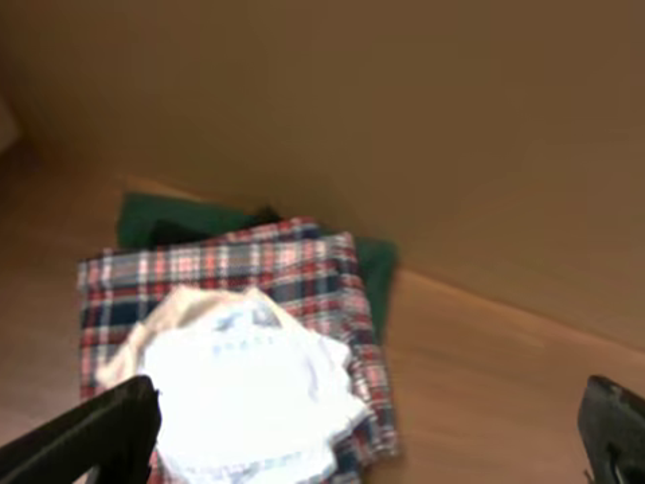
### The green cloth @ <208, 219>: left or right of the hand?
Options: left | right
left

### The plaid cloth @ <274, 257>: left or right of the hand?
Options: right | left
left

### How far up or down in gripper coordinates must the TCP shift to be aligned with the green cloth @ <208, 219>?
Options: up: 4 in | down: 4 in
down: 4 in

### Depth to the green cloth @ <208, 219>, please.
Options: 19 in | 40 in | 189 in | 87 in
19 in

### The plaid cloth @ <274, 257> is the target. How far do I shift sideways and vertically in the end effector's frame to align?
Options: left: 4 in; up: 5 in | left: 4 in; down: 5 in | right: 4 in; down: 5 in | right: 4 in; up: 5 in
left: 4 in; down: 5 in

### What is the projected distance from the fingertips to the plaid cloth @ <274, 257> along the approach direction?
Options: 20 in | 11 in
11 in

